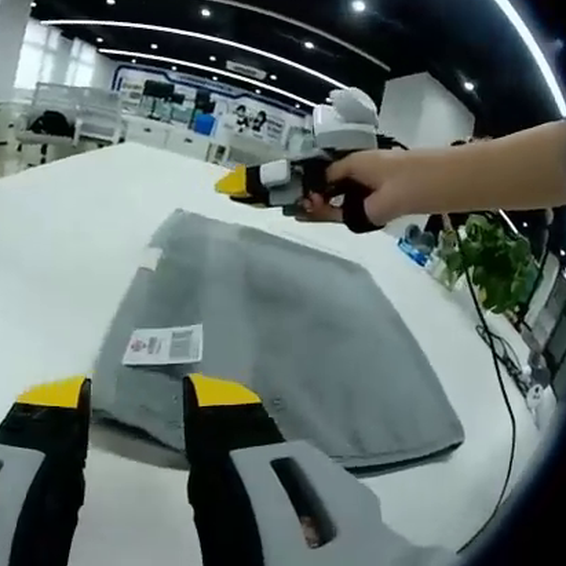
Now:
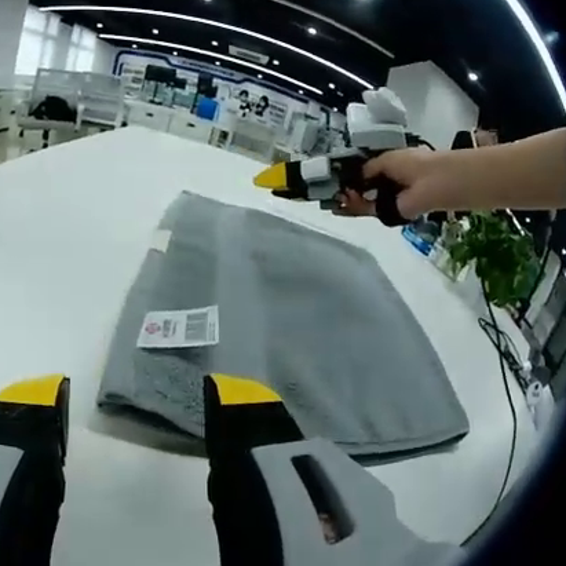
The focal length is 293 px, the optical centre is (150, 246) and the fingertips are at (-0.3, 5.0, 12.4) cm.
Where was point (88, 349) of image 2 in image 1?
[75, 364]
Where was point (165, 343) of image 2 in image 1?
[149, 360]
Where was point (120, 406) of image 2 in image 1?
[104, 421]
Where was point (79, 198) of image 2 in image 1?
[72, 216]
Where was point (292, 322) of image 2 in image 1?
[281, 339]
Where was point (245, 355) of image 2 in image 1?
[230, 372]
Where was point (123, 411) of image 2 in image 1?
[106, 425]
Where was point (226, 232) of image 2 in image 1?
[217, 249]
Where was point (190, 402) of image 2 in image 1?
[173, 418]
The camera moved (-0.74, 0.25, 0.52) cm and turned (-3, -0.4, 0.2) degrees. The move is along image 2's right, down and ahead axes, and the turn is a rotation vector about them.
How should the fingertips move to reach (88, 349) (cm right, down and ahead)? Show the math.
Same point in image 1: (75, 364)
Lens distortion: too large to triangulate
Depth ≈ 16.3 cm
Right of the camera ≈ -3.6 cm
Down from the camera ≈ 6.1 cm
From the fingertips = (right, down, depth) − fingertips = (-3.6, 6.1, 16.3) − (-0.3, 5.0, 12.4) = (-3.3, 1.1, 3.9) cm
If I closed now, would that point be between the fingertips? no
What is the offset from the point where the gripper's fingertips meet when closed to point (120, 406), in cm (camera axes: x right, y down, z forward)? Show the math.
Same point in image 1: (104, 421)
Lens distortion: too large to triangulate
Depth ≈ 13.4 cm
Right of the camera ≈ -1.5 cm
Down from the camera ≈ 8.3 cm
From the fingertips = (right, down, depth) − fingertips = (-1.5, 8.3, 13.4) − (-0.3, 5.0, 12.4) = (-1.2, 3.3, 1.0) cm
If I closed now, would that point be between the fingertips? no
